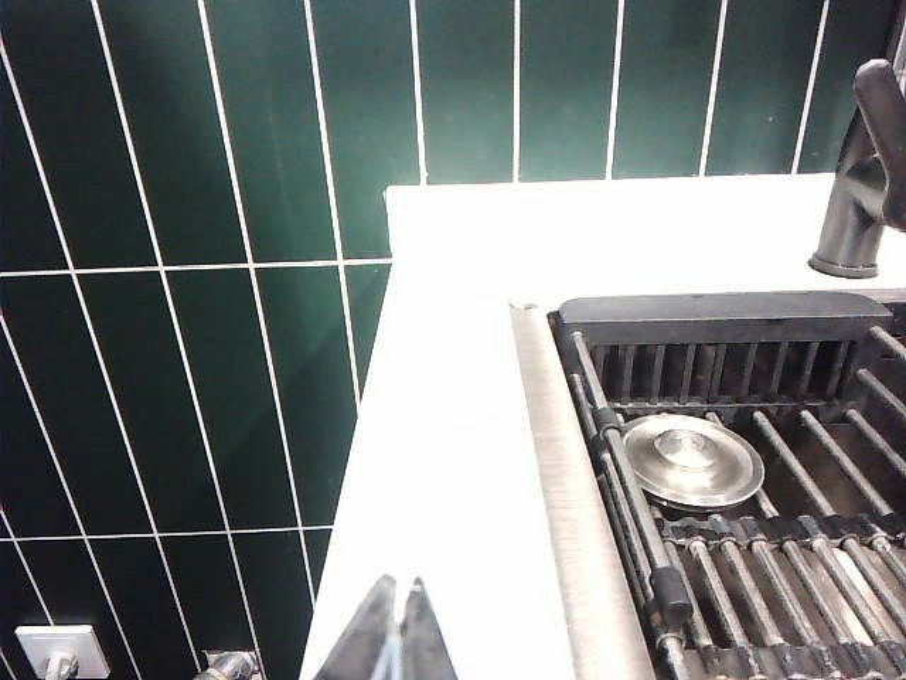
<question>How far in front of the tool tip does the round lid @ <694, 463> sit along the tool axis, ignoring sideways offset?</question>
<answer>22.7 cm</answer>
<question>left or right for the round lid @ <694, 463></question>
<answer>right</answer>
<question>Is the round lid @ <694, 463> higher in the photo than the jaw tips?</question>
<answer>yes</answer>
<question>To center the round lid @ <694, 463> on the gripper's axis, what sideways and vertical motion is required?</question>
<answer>13.9 cm right; 16.2 cm down</answer>
